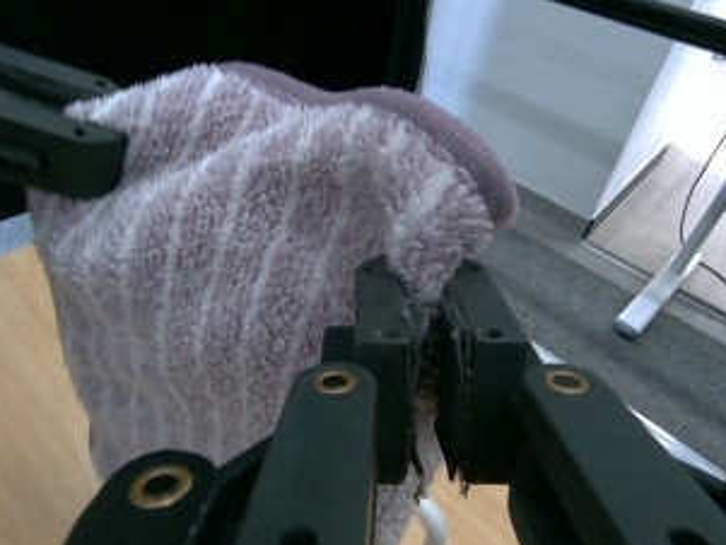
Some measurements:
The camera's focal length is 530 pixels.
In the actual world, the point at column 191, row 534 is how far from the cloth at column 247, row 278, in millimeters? 81
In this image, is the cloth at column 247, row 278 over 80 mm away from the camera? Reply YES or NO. YES
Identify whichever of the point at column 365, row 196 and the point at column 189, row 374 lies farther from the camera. point at column 189, row 374
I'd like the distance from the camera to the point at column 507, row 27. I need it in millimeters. 1479
